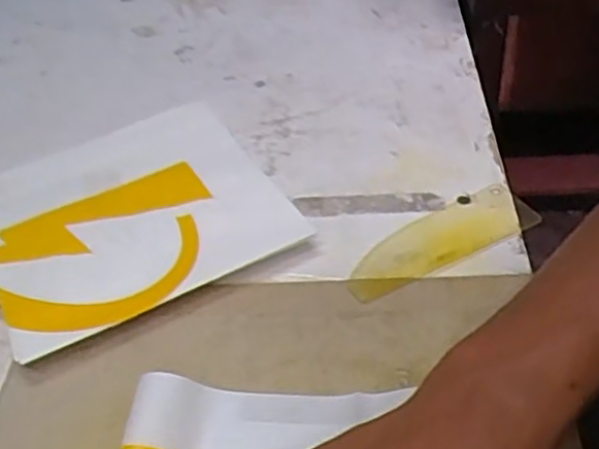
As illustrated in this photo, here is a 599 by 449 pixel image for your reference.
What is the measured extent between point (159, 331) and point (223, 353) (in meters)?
0.038

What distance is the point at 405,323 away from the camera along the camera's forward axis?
376mm

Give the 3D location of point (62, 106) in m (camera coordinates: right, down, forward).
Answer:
(-0.190, -0.095, 0.570)

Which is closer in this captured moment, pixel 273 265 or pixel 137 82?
pixel 273 265

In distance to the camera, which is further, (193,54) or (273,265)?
(193,54)

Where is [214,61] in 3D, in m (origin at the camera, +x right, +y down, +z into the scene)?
(-0.073, -0.142, 0.619)

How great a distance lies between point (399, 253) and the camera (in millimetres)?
415

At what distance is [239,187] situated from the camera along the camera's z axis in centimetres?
46.5

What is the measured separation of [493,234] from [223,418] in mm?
191

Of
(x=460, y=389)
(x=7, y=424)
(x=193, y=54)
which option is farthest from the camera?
(x=193, y=54)

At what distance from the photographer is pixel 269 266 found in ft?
1.361

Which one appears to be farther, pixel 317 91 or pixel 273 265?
pixel 317 91

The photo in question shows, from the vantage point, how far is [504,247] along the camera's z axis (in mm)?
410

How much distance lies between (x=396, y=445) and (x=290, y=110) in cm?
32.3

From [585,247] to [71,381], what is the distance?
0.261 meters

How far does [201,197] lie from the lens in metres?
0.453

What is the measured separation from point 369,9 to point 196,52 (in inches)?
6.64

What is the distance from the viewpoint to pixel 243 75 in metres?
0.594

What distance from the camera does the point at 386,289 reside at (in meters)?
0.394

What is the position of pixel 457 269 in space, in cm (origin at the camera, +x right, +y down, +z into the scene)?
(8.8, 2.5, 40.1)

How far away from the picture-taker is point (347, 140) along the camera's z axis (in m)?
0.510

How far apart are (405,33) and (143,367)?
0.392 m

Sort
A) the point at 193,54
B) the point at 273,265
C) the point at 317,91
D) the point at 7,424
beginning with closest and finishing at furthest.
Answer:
the point at 7,424 < the point at 273,265 < the point at 317,91 < the point at 193,54
